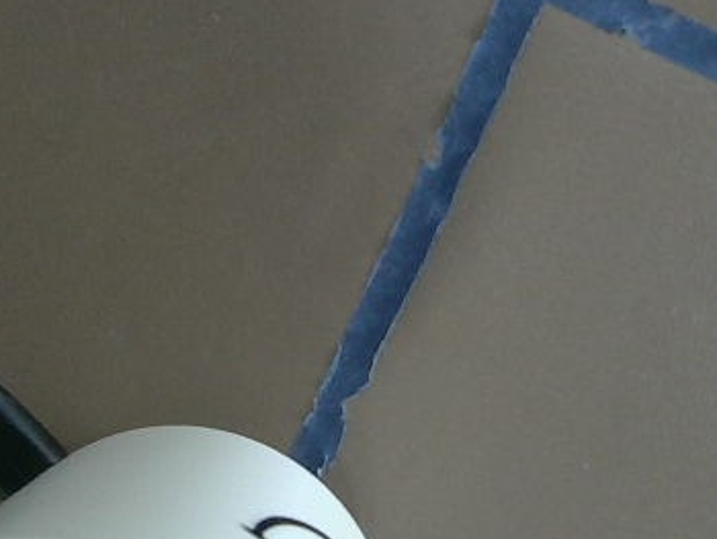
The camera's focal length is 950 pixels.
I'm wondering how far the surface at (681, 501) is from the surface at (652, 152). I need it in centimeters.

7.9 cm

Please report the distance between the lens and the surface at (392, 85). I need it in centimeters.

20.4 cm

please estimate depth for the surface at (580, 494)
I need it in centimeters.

21.8 cm

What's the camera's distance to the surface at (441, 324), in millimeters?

211 mm

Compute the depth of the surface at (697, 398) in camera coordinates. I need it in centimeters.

21.8 cm

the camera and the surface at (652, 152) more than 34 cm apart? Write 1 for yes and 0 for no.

0

